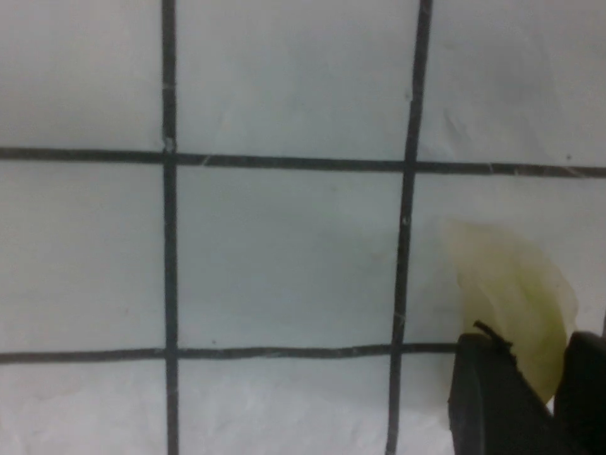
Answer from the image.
does the spot at pixel [404, 259] sit further than 26 cm away from the lens
Reply YES or NO.
NO
Tell me how far into the scene the spot at pixel [452, 406] sits, measured from the camera.
Around 11.6 cm
Check whether the distance from the camera to the spot at pixel [512, 186] is below 20 cm. Reply YES or NO.
YES
What's the z-distance of the spot at pixel [4, 167] from the camera?
Around 10.5 cm
